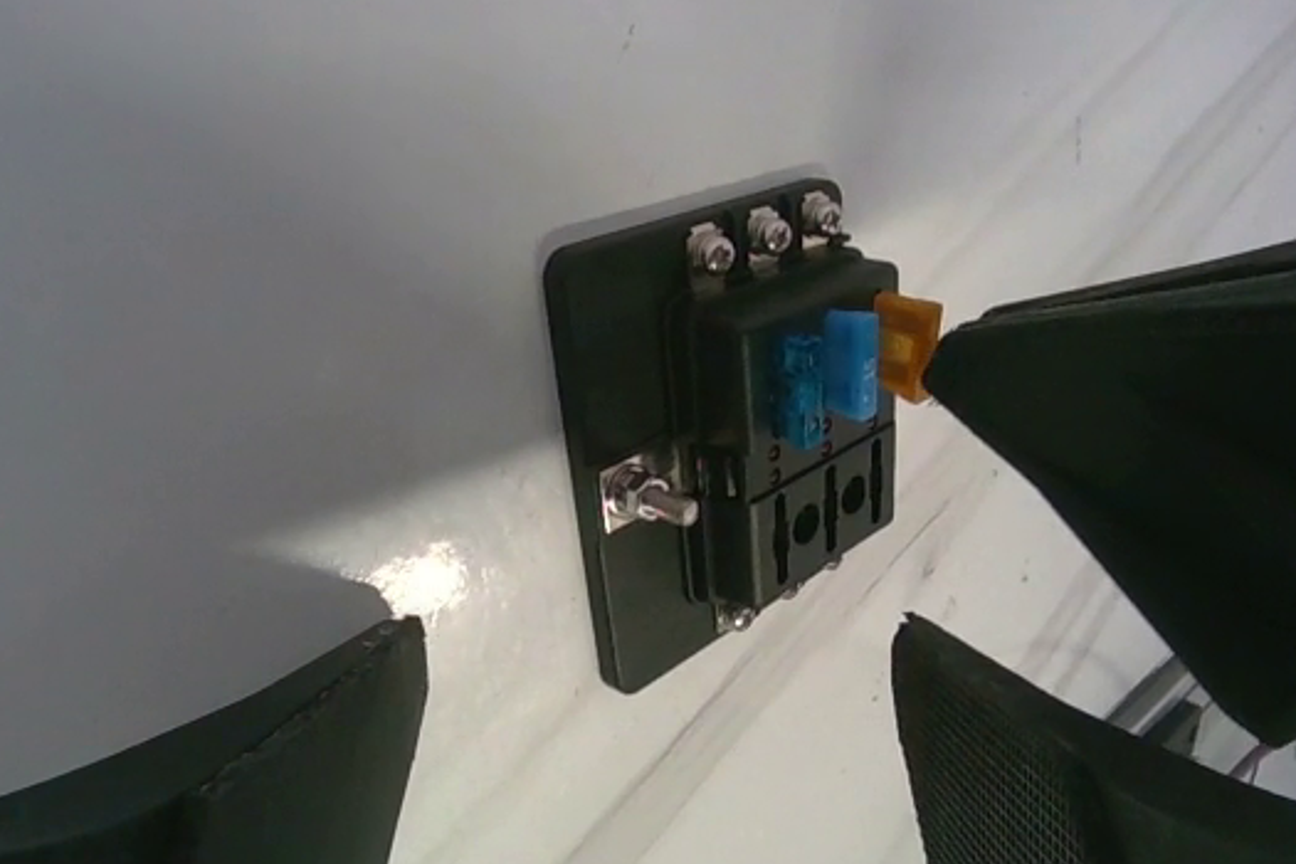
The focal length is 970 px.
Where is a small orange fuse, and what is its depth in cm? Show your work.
Location: (912, 322)
Opposite edges: (897, 394), (909, 299)
Apparent size = sqrt((909 - 897)^2 + (394 - 299)^2) = 96 px
True size ≈ 1.7 cm
Depth = focal length * true size / apparent size = 970 * 1.7 / 96 = 17.2 cm
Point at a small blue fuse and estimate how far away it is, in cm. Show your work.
Location: (850, 346)
Opposite edges: (850, 312), (850, 418)
Apparent size = 418 - 312 = 106 px
True size ≈ 1.8 cm
Depth = focal length * true size / apparent size = 970 * 1.8 / 106 = 16.5 cm
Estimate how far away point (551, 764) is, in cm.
18.4
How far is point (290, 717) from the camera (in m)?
0.10
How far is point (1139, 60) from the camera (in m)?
0.27
